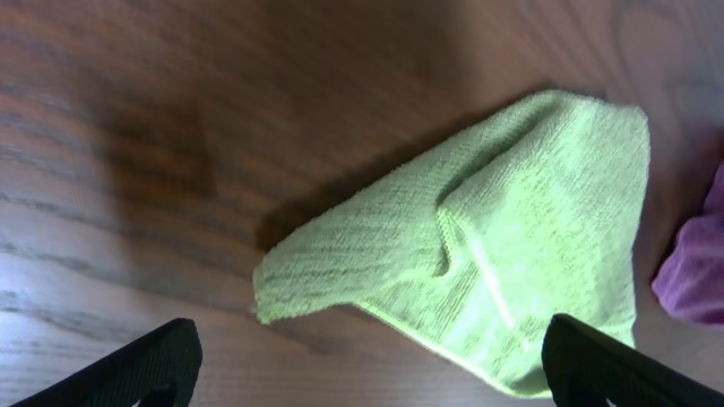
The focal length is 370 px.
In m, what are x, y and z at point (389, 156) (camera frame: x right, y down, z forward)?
(0.011, -0.022, 0.170)

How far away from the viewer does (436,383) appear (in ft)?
0.72

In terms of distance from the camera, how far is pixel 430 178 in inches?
6.31

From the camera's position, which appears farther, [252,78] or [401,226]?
[401,226]

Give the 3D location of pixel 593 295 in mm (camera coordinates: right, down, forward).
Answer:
(139, 56, 223)

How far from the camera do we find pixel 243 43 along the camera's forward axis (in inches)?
5.09

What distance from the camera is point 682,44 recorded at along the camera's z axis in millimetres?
294

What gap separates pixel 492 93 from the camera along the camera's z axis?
0.644 ft

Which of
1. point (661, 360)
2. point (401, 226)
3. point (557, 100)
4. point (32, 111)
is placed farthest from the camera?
point (661, 360)

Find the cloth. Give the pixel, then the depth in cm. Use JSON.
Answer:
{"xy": [510, 226], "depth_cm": 18.0}

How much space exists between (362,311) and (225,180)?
0.09 m

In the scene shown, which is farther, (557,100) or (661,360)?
(661,360)

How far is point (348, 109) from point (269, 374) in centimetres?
12.0

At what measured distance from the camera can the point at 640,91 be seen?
275mm

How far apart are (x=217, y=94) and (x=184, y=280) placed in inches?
2.70

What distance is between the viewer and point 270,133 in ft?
0.46

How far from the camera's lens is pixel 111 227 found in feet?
0.39

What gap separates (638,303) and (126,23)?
43.8 centimetres
